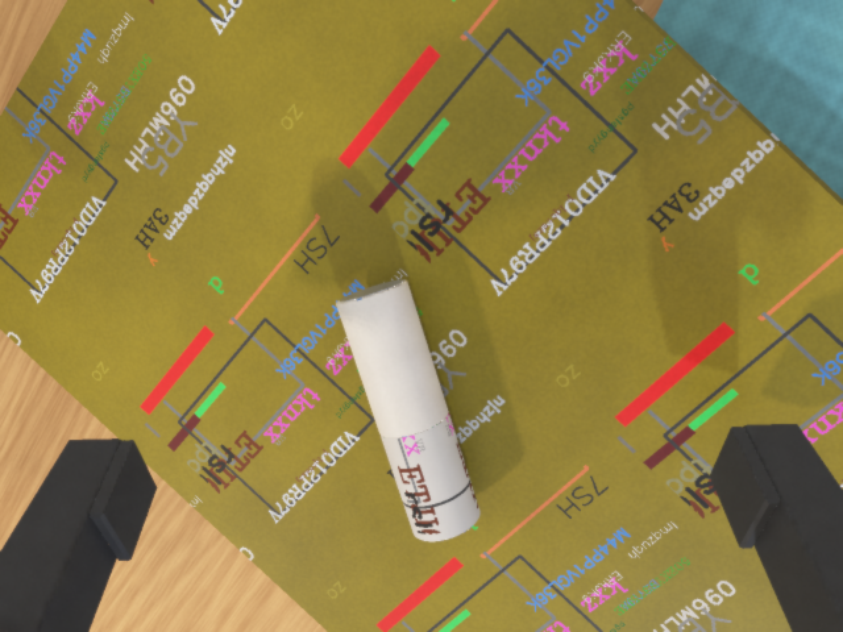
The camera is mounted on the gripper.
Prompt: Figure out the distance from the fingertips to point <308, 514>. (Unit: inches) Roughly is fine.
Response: 2 inches

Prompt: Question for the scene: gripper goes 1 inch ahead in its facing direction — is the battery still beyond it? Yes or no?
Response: No

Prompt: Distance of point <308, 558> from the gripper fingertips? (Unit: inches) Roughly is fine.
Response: 2 inches

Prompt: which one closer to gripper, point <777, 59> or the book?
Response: The book

